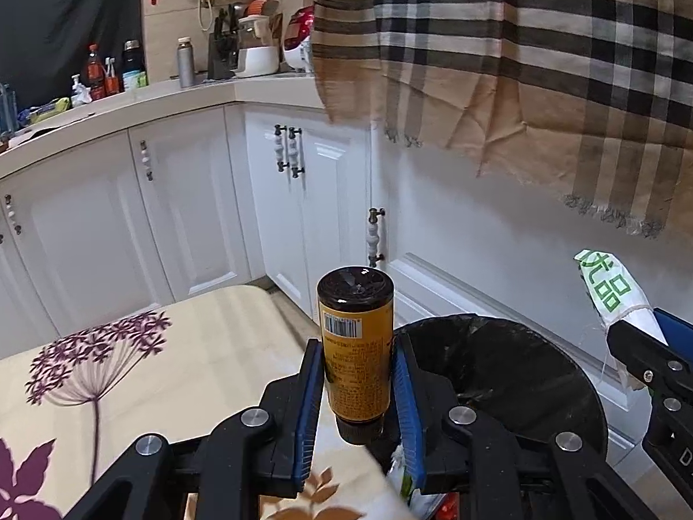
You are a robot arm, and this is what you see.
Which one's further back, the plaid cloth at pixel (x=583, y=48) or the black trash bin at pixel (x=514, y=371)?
black trash bin
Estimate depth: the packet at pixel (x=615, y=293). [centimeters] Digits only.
14.2
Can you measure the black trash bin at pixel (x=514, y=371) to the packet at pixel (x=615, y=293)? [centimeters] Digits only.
27.7
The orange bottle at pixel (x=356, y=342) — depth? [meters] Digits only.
0.098
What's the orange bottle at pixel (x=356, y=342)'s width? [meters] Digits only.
0.020
